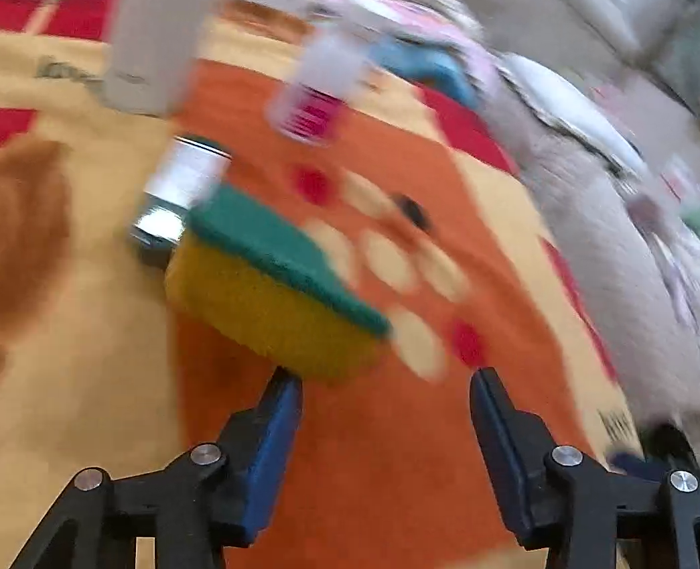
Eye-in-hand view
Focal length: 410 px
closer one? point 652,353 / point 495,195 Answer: Point 495,195
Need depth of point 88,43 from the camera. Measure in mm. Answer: 217 millimeters
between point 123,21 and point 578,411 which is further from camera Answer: Point 578,411
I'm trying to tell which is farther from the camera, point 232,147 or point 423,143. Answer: Point 423,143
